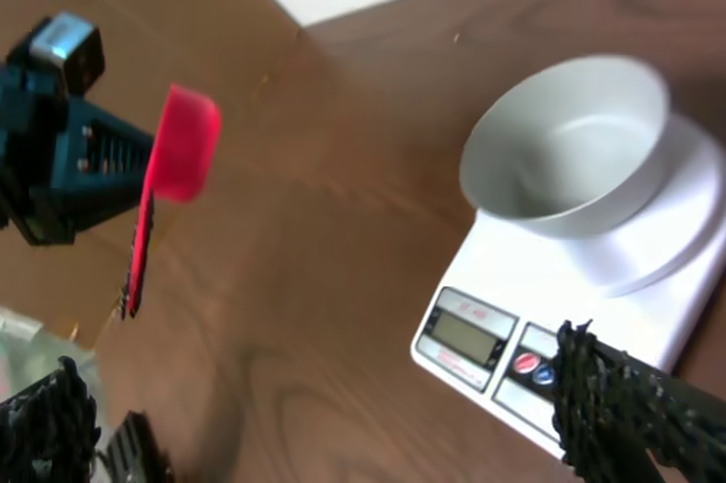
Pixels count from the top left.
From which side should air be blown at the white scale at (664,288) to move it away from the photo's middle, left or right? Left.
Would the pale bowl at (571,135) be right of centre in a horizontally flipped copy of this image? No.
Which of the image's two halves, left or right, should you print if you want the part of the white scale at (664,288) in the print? Right.
